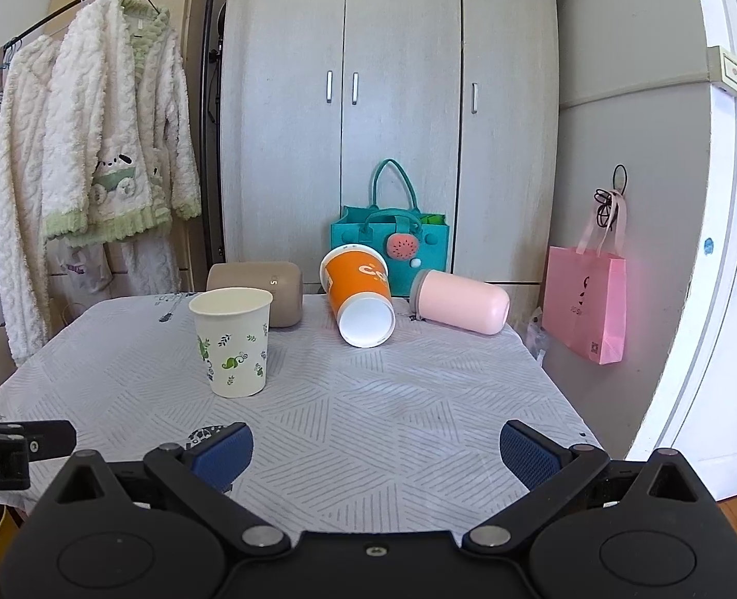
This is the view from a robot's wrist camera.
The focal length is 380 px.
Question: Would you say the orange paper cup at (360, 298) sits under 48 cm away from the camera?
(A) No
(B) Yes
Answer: (B)

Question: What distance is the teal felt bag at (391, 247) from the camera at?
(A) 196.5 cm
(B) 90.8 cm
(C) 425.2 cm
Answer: (B)

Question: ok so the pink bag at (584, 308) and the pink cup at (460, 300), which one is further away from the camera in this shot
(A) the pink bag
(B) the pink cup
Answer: (A)

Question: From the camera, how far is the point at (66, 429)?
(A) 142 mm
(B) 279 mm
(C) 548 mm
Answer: (A)

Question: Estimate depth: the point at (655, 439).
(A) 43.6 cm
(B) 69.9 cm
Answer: (B)

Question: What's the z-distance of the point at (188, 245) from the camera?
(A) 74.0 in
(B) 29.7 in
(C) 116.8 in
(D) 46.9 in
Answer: (D)

